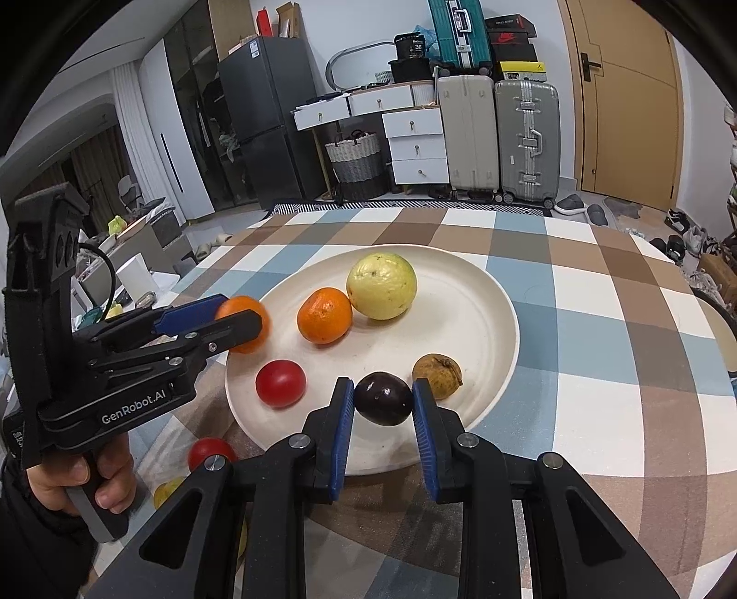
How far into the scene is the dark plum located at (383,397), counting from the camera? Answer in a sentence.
The z-distance from the camera to the dark plum located at (383,397) is 115 millimetres.
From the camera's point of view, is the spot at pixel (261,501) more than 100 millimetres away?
no
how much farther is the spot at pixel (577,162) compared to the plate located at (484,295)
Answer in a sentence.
The camera's distance to the spot at pixel (577,162) is greater than its distance to the plate located at (484,295) by 1321 millimetres.
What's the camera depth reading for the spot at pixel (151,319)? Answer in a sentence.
The depth of the spot at pixel (151,319) is 151 millimetres.
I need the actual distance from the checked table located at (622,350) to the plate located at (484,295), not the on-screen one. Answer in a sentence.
The checked table located at (622,350) and the plate located at (484,295) are 123 millimetres apart.
